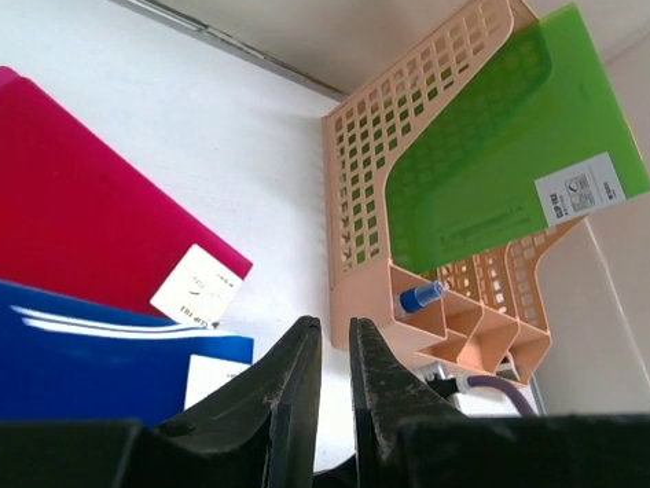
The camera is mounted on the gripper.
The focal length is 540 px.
depth at the point at [59, 26]	19.8 in
closest between the point at [18, 160] and the point at [293, 359]	the point at [293, 359]
front-most of the point at [642, 29], the point at [153, 194]	the point at [153, 194]
dist the point at [25, 0] to the point at [125, 301]	11.5 in
